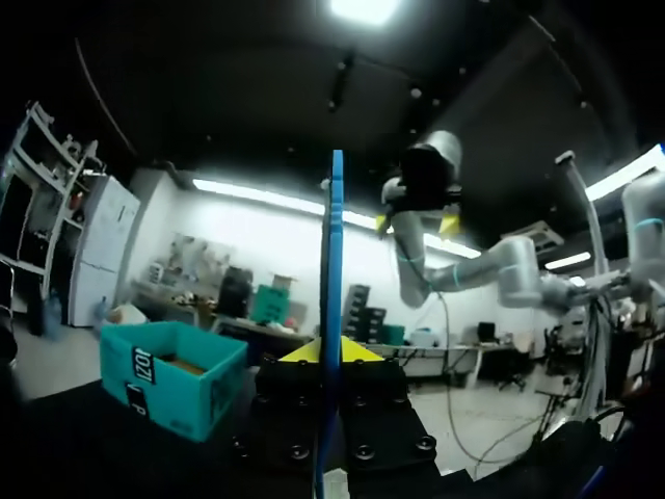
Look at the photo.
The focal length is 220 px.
How far does the spot at pixel (214, 89) lie from the point of view of this shot?
Roughly 1.84 m.
From where this photo was taken, how far away is the spot at pixel (483, 331)?
3.35 m, roughly.
So how far is the spot at pixel (182, 286) from the spot at pixel (214, 89)?
Looks like 2.84 m.
